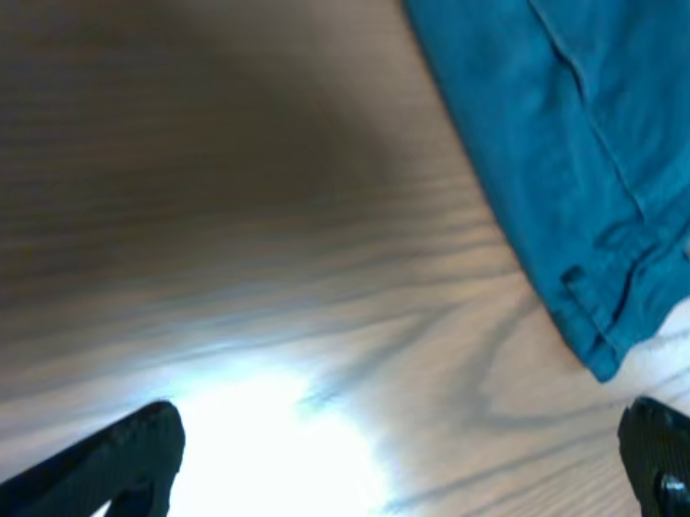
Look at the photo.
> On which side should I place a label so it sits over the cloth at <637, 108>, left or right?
right
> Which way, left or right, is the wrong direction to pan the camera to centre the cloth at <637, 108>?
left
